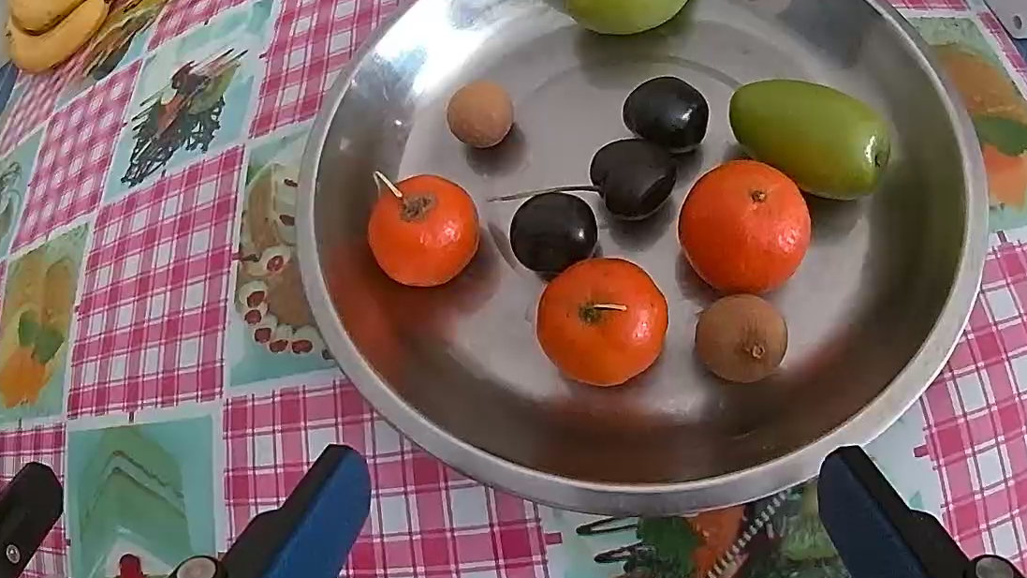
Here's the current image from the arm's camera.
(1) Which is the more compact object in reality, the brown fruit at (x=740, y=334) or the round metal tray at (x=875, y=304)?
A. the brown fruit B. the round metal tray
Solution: A
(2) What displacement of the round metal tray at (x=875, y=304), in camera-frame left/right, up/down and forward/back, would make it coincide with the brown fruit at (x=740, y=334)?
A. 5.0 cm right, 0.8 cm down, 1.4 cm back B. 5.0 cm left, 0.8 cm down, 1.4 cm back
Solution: B
